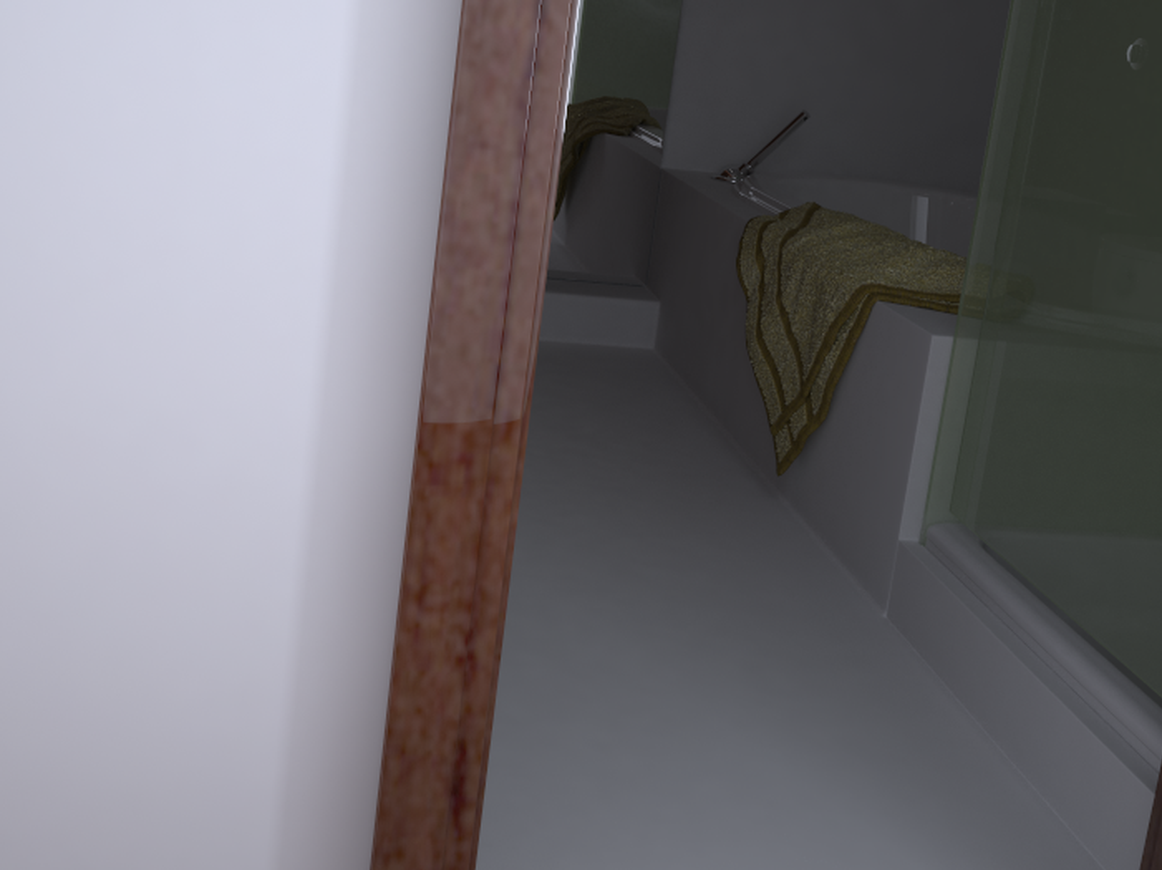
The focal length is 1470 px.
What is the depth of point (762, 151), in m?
3.72
